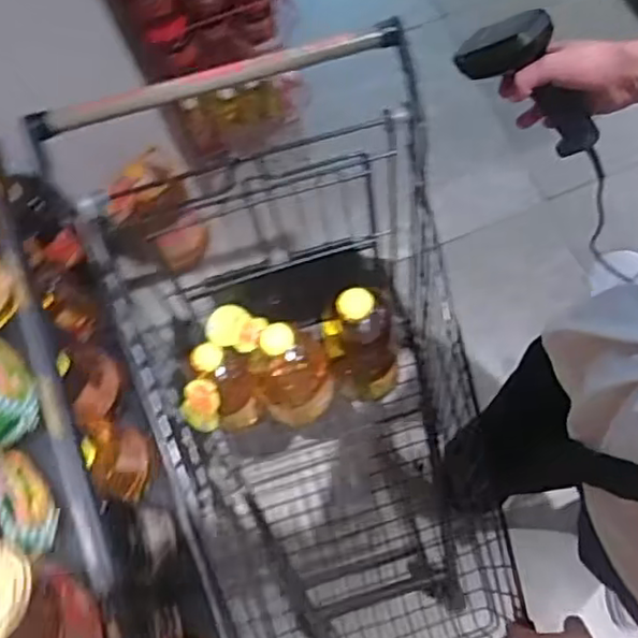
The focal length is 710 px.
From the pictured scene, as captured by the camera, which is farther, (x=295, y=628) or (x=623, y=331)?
(x=295, y=628)

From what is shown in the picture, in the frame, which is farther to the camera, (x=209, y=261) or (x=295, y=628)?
(x=209, y=261)

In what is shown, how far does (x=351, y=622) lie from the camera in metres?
1.03

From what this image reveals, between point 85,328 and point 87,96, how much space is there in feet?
1.49

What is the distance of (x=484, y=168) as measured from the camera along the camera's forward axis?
156.9 centimetres

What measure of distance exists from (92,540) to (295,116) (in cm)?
95.6

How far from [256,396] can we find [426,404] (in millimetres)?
274

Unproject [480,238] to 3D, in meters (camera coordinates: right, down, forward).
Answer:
(0.367, -0.182, 1.583)

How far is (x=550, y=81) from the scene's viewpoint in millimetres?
656

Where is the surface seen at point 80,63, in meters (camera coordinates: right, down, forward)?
(-0.404, -0.433, 1.200)

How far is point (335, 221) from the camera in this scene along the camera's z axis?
162.0cm

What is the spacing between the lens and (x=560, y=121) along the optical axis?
0.71 m

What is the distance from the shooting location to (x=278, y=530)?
107.9 centimetres

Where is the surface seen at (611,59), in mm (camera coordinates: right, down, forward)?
(258, -228, 604)

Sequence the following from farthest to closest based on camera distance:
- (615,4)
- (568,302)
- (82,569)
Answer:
(615,4), (568,302), (82,569)

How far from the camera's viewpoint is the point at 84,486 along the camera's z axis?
1.07 m

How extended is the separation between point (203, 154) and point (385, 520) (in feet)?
2.80

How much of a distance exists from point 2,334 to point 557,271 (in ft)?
3.66

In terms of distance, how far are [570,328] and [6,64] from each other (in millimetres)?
975

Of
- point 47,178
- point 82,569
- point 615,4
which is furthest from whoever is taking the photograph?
point 615,4

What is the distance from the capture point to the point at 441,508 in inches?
42.52

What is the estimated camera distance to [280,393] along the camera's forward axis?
3.505 feet

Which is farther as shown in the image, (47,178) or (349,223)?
(349,223)
